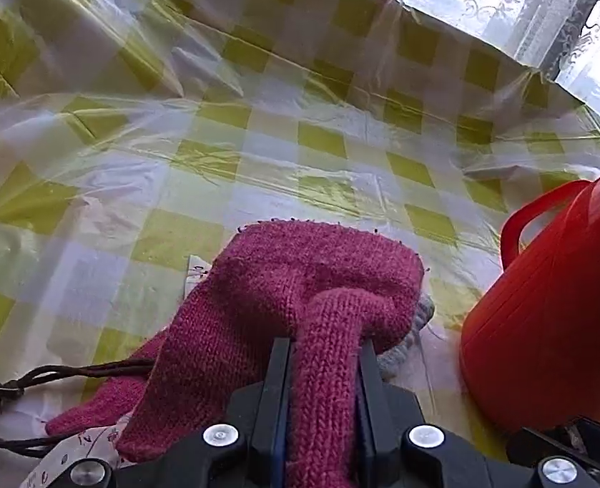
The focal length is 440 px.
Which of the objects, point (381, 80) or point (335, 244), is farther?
point (381, 80)

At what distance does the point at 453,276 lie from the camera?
36.5 cm

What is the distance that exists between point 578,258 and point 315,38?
44.4cm

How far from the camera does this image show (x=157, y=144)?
1.203 ft

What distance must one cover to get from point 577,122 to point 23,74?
0.729 m

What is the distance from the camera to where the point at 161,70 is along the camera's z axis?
421 millimetres

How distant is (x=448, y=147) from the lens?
56.6cm

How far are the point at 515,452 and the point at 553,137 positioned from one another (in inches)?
22.05

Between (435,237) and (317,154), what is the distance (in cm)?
14.7

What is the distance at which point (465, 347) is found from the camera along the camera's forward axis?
0.917 ft

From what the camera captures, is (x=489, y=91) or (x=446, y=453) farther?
(x=489, y=91)

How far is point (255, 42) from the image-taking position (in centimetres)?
51.1

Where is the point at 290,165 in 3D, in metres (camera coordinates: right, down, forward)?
(-0.009, -0.074, 0.414)

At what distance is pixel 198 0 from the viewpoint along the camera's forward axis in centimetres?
48.2

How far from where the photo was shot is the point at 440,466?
2.72 inches

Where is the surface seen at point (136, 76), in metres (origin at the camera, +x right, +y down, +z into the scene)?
(-0.163, -0.163, 0.391)

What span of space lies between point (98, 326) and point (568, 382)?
10.37 inches

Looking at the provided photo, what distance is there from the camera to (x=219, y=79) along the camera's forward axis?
1.558ft

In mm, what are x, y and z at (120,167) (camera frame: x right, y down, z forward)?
(-142, -60, 325)

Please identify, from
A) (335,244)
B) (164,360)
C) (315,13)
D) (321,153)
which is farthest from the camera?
(315,13)

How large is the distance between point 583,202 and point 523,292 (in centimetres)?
6.6

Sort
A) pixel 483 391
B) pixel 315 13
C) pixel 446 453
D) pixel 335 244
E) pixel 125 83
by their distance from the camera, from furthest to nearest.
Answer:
pixel 315 13 > pixel 125 83 > pixel 483 391 > pixel 335 244 > pixel 446 453

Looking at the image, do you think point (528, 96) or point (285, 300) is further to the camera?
point (528, 96)
